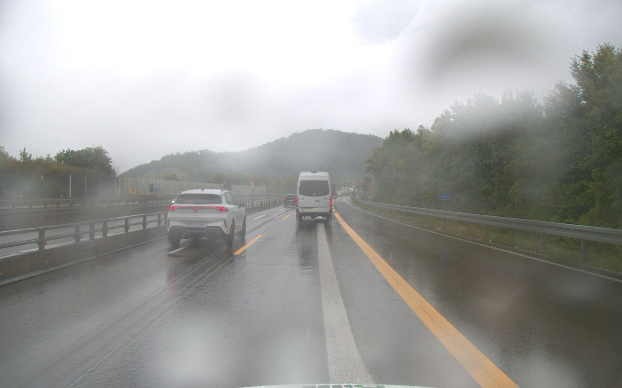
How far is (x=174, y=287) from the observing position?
13.7 m

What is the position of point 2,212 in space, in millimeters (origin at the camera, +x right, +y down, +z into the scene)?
(-4451, 295, 7420)

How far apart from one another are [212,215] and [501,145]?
17598 millimetres

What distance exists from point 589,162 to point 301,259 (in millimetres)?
14293

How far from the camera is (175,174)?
1402cm

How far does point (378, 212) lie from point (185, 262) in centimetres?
3142

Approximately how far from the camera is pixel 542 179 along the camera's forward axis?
2276cm

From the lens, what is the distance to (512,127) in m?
27.4

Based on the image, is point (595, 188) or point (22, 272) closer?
point (22, 272)

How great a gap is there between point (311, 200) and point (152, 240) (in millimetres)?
14218

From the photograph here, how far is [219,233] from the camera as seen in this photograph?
45.7ft

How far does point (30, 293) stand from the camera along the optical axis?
9.01 metres

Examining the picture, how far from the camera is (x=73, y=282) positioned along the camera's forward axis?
969cm

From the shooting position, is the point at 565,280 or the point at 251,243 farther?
the point at 251,243

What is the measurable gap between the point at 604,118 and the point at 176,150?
13.8 m

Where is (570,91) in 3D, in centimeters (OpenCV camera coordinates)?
(974, -362, 2004)

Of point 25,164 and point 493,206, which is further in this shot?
point 25,164

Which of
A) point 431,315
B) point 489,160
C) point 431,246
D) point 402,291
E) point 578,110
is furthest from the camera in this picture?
point 489,160

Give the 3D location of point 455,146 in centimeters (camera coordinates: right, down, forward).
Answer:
(942, -288, 3531)

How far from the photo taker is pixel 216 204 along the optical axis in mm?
14015

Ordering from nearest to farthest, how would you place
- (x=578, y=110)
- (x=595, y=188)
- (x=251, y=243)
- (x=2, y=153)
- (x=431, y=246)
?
(x=251, y=243) < (x=595, y=188) < (x=578, y=110) < (x=431, y=246) < (x=2, y=153)

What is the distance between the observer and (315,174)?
27.4 metres

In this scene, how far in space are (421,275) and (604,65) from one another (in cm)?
1088
